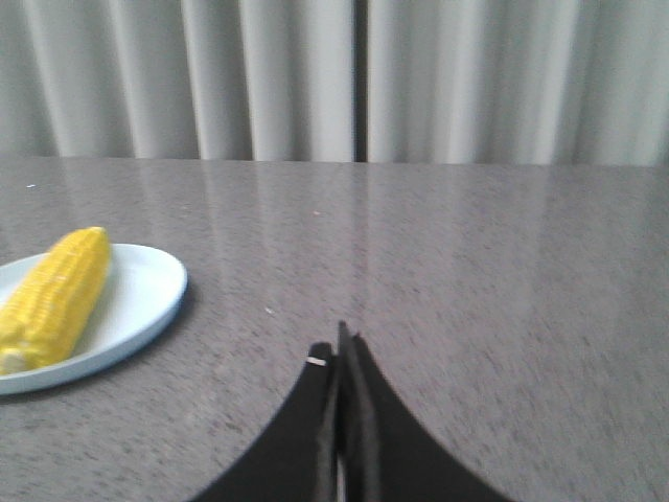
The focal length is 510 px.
(1) How far is the point at 153,395 from me, looking through this camera?
Solution: 312 mm
(2) Report the depth value at the point at 70,140.
Solution: 831 mm
(3) At what distance from the camera does the point at 110,104 appear?
Solution: 825 mm
(4) For my depth test, please say which of the point at 61,480 and the point at 492,121 is the farther object.
Solution: The point at 492,121
(5) From this vantage point, how far off is the point at 488,296?
Solution: 399 mm
(6) Camera distance of the point at 241,427?
Solution: 285 mm
